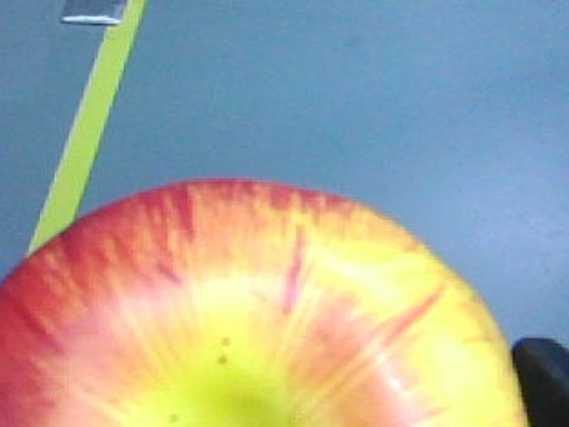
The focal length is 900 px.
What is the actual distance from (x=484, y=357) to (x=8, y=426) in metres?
0.052

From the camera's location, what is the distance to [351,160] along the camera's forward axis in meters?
1.300

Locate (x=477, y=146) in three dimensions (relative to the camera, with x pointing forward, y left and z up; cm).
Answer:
(135.0, -28.6, 10.1)

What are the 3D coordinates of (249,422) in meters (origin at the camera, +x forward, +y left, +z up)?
(0.095, 0.004, -0.022)

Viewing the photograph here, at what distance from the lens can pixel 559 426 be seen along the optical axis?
10.4cm

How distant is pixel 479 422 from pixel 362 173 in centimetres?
119.9

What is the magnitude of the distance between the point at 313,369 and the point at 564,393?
0.030 metres

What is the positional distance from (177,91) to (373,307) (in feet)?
4.323

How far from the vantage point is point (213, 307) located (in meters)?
0.098

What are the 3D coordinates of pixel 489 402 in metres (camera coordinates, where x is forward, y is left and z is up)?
(0.100, -0.022, -0.021)

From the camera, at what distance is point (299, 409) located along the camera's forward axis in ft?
0.311

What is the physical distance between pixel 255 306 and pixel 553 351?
0.132ft

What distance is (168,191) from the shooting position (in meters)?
0.110

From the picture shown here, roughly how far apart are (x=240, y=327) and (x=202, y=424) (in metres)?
0.011

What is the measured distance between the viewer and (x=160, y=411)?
0.095 metres

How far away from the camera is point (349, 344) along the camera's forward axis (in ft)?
0.318

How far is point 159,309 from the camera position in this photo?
0.321ft

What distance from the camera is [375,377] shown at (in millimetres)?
96
